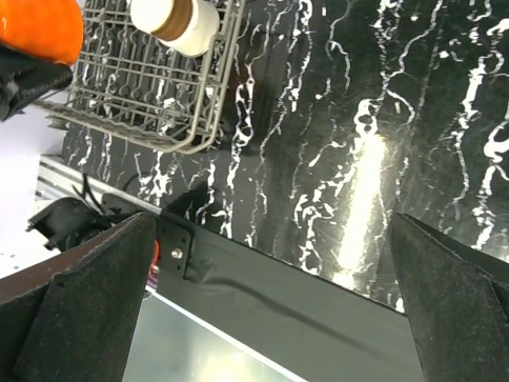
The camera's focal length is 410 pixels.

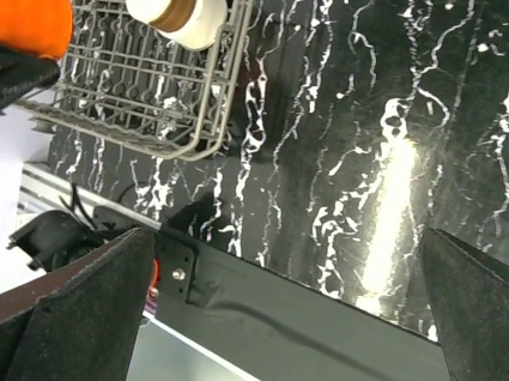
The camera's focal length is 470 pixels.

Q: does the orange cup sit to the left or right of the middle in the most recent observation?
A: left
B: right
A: A
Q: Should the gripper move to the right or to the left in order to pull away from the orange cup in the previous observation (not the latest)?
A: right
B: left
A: A
